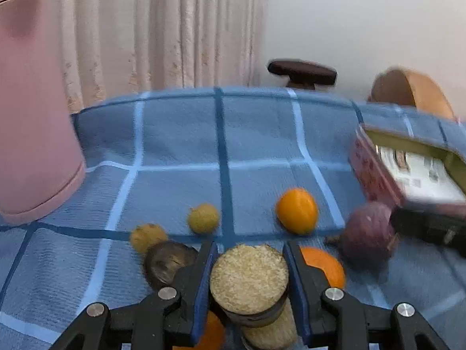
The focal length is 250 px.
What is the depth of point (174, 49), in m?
1.11
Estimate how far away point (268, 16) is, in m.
2.08
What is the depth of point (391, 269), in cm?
17.5
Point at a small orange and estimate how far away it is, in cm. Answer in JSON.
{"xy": [297, 209], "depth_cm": 19.7}
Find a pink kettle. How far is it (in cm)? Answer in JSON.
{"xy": [39, 175], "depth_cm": 17.8}
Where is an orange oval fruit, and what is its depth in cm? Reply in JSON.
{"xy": [208, 347], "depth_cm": 10.7}
